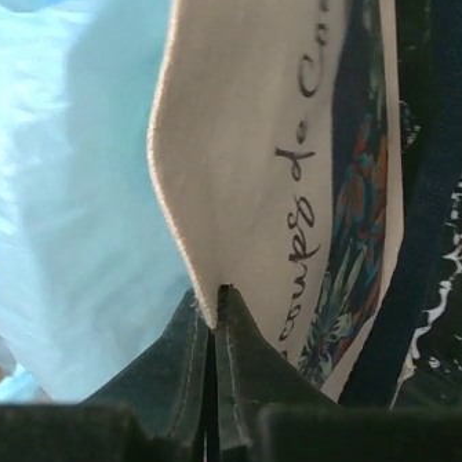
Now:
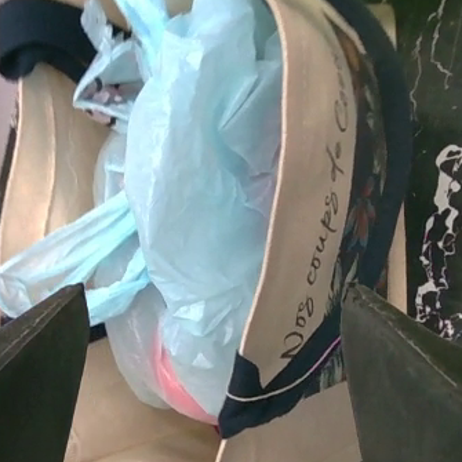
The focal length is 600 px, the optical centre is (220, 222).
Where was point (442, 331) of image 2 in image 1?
[456, 250]
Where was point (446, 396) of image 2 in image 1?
on the gripper
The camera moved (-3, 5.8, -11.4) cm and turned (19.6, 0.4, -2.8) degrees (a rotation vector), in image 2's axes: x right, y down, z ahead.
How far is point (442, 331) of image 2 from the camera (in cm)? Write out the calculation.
In image 1: (456, 250)
Lens distortion: small
Without the rotation = (456, 250) rotated by (-19.6, -0.4, 2.8) degrees = (463, 480)
Parallax in y = 480 - 331 = 149 px
Pixels from centre = 480 - 222 = 258 px
Depth = (focal length × move down - pixels from centre × move ahead) / parallax = (600 × 5.8 - 258 × (-11.4)) / 149 = (3480 - (-2941.2)) / 149 = 6421.2 / 149 = 43.1 cm
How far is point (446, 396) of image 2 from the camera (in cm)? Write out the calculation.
In image 1: it moves with the camera, so can't triangulate
Depth by eye ≈ 8.1 cm
